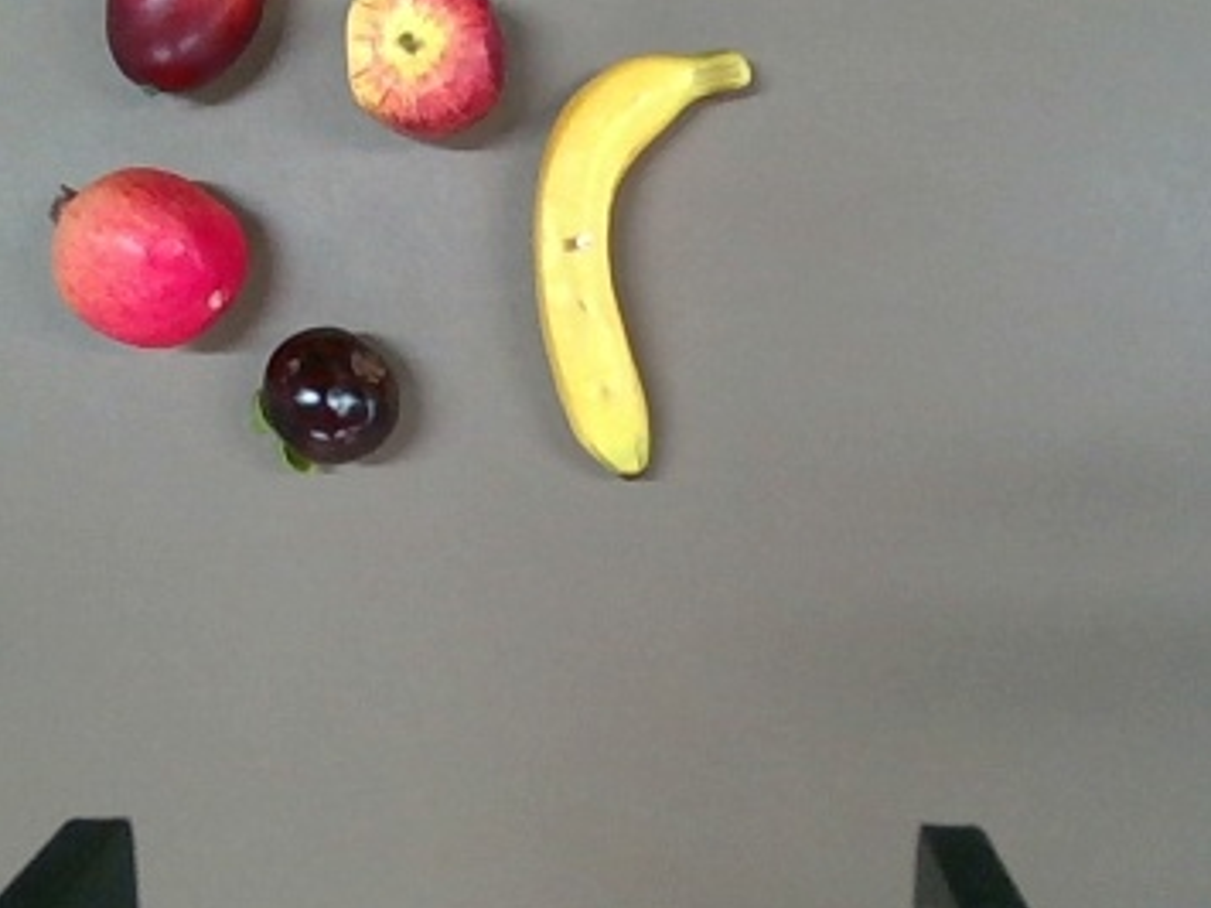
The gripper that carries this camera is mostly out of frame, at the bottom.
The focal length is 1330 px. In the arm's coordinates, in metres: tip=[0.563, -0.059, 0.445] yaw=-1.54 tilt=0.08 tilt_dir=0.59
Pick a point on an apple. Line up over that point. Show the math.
Apple: at (428, 52)
Where the gripper would land: (629, 507)
Offset right in the image ≈ -0.077 m
Offset up in the image ≈ 0.195 m
Image right, in the arm's axes = (cos(yaw), sin(yaw)) = (cos(-1.54), sin(-1.54)) = (0.031, -1.000)
Image up, in the arm's axes = (-sin(yaw), cos(yaw)) = (1.000, 0.031)
Move = offset right * image right + offset up * image up = -0.077 * (0.031, -1.000) + 0.195 * (1.000, 0.031) = (0.193, 0.083) m
Goal = tip + move = (0.563, -0.059) + (0.193, 0.083) = (0.756, 0.024) m
Length of the move = sqrt(0.193^2 + 0.083^2) = 0.210 m
Already lined up (within 0.02 m)? 0.210 >= 0.02, so no
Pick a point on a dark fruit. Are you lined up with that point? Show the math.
Dark fruit: at (329, 397)
Where the gripper would land: (629, 507)
Offset right in the image ≈ -0.126 m
Offset up in the image ≈ 0.054 m
Image right, in the arm's axes = (cos(yaw), sin(yaw)) = (cos(-1.54), sin(-1.54)) = (0.031, -1.000)
Image up, in the arm's axes = (-sin(yaw), cos(yaw)) = (1.000, 0.031)
Move = offset right * image right + offset up * image up = -0.126 * (0.031, -1.000) + 0.054 * (1.000, 0.031) = (0.050, 0.128) m
Goal = tip + move = (0.563, -0.059) + (0.050, 0.128) = (0.613, 0.069) m
Length of the move = sqrt(0.050^2 + 0.128^2) = 0.137 m
Lined up (within 0.02 m)? 0.137 >= 0.02, so no
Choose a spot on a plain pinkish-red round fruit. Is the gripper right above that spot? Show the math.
Plain pinkish-red round fruit: at (144, 244)
Where the gripper would land: (629, 507)
Offset right in the image ≈ -0.197 m
Offset up in the image ≈ 0.120 m
Image right, in the arm's axes = (cos(yaw), sin(yaw)) = (cos(-1.54), sin(-1.54)) = (0.031, -1.000)
Image up, in the arm's axes = (-sin(yaw), cos(yaw)) = (1.000, 0.031)
Move = offset right * image right + offset up * image up = -0.197 * (0.031, -1.000) + 0.120 * (1.000, 0.031) = (0.114, 0.201) m
Goal = tip + move = (0.563, -0.059) + (0.114, 0.201) = (0.677, 0.142) m
Length of the move = sqrt(0.114^2 + 0.201^2) = 0.231 m
Lined up (within 0.02 m)? 0.231 >= 0.02, so no
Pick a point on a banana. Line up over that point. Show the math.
Banana: at (632, 104)
Where the gripper would land: (629, 507)
Offset right in the image ≈ 0.006 m
Offset up in the image ≈ 0.177 m
Image right, in the arm's axes = (cos(yaw), sin(yaw)) = (cos(-1.54), sin(-1.54)) = (0.031, -1.000)
Image up, in the arm's axes = (-sin(yaw), cos(yaw)) = (1.000, 0.031)
Move = offset right * image right + offset up * image up = 0.006 * (0.031, -1.000) + 0.177 * (1.000, 0.031) = (0.177, -0.001) m
Goal = tip + move = (0.563, -0.059) + (0.177, -0.001) = (0.740, -0.060) m
Length of the move = sqrt(0.177^2 + (-0.001)^2) = 0.177 m
Already lined up (within 0.02 m)? 0.177 >= 0.02, so no
